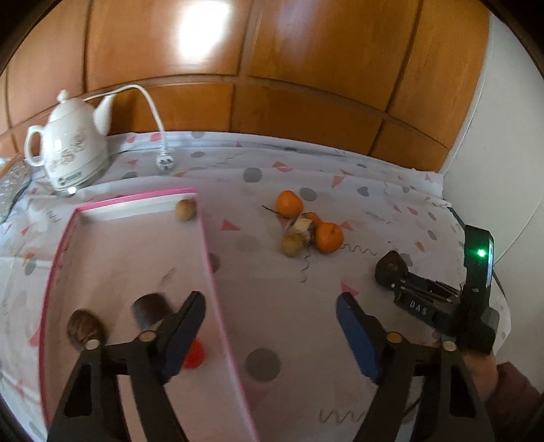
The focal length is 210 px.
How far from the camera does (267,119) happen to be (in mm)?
418

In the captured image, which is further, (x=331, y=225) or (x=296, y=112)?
(x=296, y=112)

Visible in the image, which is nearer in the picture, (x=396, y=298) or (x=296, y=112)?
(x=396, y=298)

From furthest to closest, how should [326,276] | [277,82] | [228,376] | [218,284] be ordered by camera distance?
[277,82], [326,276], [218,284], [228,376]

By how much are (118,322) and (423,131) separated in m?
0.803

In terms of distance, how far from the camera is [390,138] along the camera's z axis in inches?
18.76

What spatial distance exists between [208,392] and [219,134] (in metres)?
0.436

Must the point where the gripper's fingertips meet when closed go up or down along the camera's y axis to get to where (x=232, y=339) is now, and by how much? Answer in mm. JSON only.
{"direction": "down", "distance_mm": 56}

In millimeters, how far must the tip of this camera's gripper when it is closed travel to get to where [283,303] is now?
79

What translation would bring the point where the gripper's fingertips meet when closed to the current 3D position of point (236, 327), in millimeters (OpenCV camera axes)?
(-30, 47, 44)

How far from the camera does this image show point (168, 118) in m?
0.368

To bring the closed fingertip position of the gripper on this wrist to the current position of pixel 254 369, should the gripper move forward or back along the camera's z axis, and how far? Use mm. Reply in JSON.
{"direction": "forward", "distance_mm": 20}

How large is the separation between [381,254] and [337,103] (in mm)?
363

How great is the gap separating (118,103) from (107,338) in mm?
463

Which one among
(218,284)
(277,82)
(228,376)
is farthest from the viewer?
(277,82)

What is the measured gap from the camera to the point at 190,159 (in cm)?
36.1

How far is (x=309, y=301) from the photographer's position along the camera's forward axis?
209mm

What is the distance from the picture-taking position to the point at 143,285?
17.8 centimetres

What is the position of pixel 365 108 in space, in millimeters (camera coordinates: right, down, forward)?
(240, -321, 413)

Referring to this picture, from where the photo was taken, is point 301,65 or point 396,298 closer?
point 396,298

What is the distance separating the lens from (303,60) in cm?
31.7

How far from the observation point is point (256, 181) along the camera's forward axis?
1.105 ft

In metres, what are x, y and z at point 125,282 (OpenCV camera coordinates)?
(-0.148, 0.047, 0.175)

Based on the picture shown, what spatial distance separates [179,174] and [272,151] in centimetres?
20.6

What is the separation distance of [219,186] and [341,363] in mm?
284

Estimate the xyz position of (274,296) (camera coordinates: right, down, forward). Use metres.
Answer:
(0.004, 0.061, 0.205)

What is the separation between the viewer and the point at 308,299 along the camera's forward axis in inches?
8.26
